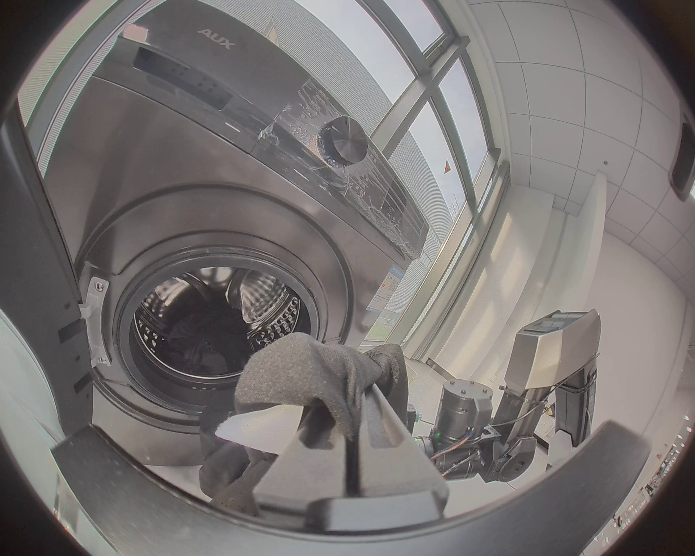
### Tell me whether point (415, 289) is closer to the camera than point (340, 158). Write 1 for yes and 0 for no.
0

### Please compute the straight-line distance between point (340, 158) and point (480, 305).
roughly 2.51 meters

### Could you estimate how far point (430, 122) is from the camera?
roughly 1.06 meters

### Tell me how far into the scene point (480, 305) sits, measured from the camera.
roughly 2.03 meters

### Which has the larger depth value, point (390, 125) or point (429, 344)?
point (429, 344)

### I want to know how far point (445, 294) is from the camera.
roughly 2.06 meters

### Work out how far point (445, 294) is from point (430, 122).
roughly 1.75 meters

